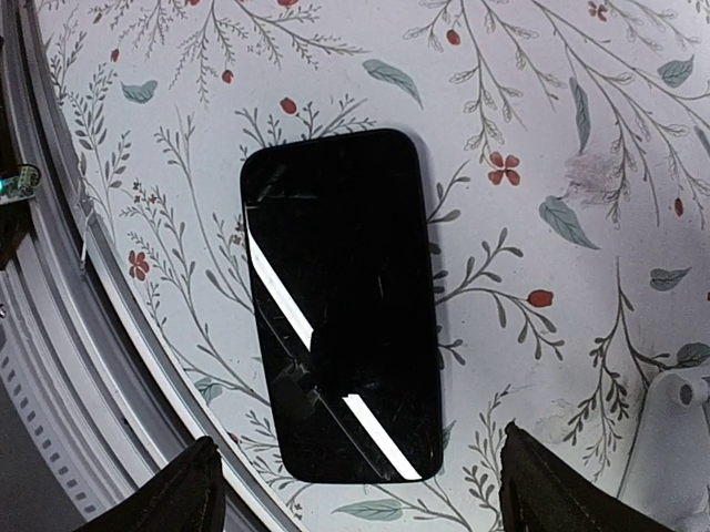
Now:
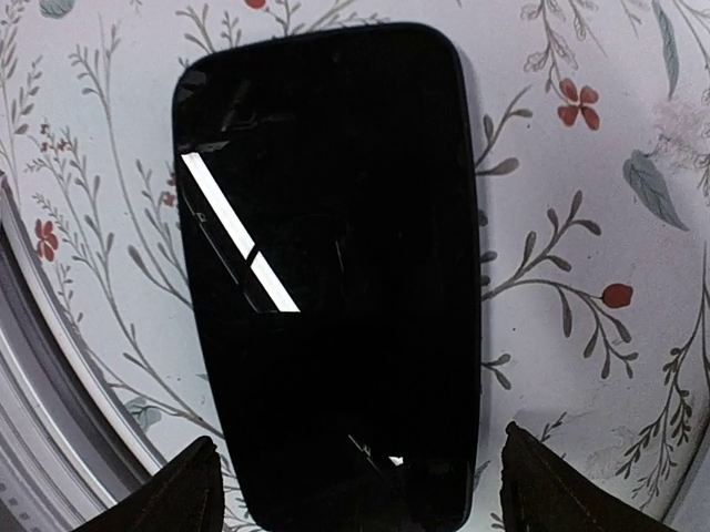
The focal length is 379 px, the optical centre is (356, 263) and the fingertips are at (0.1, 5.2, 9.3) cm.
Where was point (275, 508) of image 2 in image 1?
[303, 458]
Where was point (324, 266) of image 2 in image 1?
[337, 281]
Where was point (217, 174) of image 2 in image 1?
[271, 225]
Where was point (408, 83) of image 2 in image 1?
[385, 169]
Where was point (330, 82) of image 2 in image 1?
[339, 169]
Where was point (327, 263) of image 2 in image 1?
[340, 278]
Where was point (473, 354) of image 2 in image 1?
[433, 340]
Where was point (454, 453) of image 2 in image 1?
[426, 411]
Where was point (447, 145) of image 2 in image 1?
[409, 206]
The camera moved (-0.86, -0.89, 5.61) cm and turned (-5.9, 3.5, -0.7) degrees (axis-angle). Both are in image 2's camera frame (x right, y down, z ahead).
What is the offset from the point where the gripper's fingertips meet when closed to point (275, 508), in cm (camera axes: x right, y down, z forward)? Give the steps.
In image 1: (303, 458)
Lens distortion: too large to triangulate
Depth ≈ 10.2 cm
Right of the camera ≈ -2.6 cm
Down from the camera ≈ 7.8 cm
Offset = (right, down, depth) - fingertips = (-2.6, 7.8, 10.2) - (0.1, 5.2, 9.3) = (-2.7, 2.6, 0.9) cm
Would closing now pinch that exact spot? no
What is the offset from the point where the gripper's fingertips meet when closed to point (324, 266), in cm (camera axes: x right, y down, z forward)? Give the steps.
In image 1: (337, 281)
Lens distortion: small
Corrected for the turn = (337, 281) rotated by (5.9, -3.5, 0.7) degrees = (314, 242)
Disparity in y = 242 - 266 = -24 px
Pixels from centre = 242 - 263 = -21 px
Depth = (focal length · move down - pixels from centre · move ahead) / disparity = (379 · (-0.89) - (-21) · 5.61) / (-24) = (-337.31 - (-117.81)) / (-24) = -219.5 / (-24) = 9.1 cm
Right of the camera = (x - centre x) · depth / focal length = (324 - 356) · 9.1 / 379 = -0.8 cm
Down from the camera = (y - centre y) · depth / focal length = (266 - 263) · 9.1 / 379 = 0.1 cm
Offset = (right, down, depth) - fingertips = (-0.8, 0.1, 9.1) - (0.1, 5.2, 9.3) = (-0.9, -5.1, -0.2) cm
Would closing now pinch that exact spot? no
